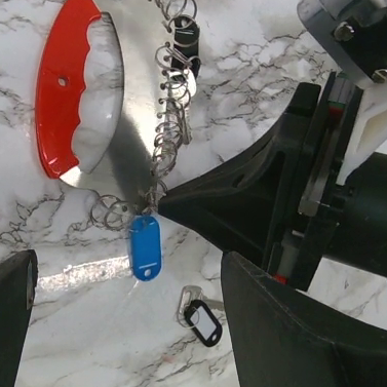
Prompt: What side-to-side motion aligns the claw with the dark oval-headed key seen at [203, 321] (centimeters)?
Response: Relative to the jaws, the side-to-side position of the dark oval-headed key seen at [203, 321] is 5.4 cm to the right.

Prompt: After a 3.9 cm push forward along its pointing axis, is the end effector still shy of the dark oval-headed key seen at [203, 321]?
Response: Yep

